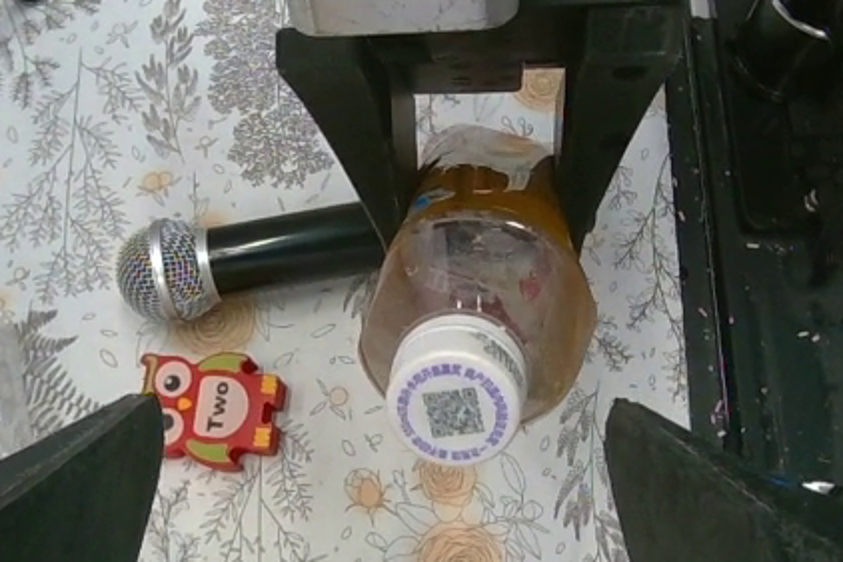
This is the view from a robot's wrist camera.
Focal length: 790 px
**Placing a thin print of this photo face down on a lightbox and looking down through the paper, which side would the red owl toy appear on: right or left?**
right

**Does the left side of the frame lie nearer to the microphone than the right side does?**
yes

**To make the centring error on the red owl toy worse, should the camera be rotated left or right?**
right

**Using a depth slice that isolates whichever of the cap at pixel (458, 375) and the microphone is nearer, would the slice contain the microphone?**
no

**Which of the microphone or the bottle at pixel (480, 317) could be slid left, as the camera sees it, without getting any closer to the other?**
the microphone

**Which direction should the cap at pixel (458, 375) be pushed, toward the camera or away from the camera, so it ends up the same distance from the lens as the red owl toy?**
away from the camera

